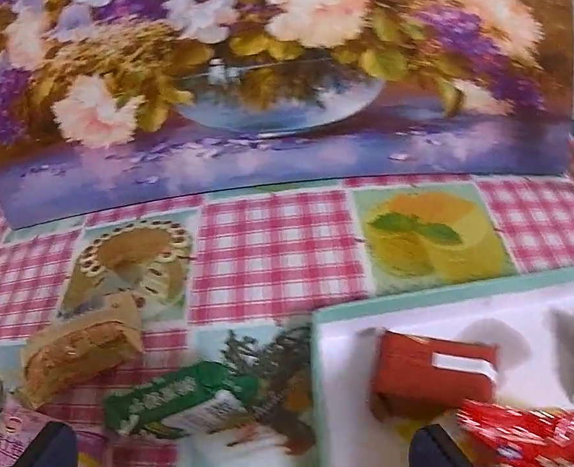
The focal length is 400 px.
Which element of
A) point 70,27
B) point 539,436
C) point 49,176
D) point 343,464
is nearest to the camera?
point 539,436

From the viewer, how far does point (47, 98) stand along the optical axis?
0.30 metres

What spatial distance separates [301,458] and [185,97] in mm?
279

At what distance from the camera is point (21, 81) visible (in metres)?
0.29

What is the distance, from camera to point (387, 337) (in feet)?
0.70

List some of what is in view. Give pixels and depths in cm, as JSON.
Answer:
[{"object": "flower painting", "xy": [246, 30], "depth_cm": 28.5}, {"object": "green packet", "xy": [181, 399], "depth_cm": 18.2}, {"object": "red box", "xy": [435, 376], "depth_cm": 19.1}, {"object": "white tray", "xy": [324, 402], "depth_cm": 19.2}, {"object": "red packet", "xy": [533, 448], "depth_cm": 10.6}]

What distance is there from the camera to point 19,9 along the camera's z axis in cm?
25.6

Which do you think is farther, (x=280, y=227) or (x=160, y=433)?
(x=280, y=227)

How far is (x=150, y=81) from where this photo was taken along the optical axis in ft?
0.99

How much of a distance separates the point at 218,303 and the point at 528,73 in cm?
32.8

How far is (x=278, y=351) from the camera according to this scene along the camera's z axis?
0.791 ft

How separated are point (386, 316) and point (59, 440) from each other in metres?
0.19

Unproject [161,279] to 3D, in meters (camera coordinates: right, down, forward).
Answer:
(-0.095, 0.034, 0.292)

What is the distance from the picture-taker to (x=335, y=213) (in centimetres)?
32.0

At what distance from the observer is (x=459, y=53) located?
11.34 inches

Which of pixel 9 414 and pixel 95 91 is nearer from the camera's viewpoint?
pixel 9 414

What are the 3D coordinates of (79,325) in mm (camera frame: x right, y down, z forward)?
(-128, 54, 219)

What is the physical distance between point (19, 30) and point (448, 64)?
36.5cm
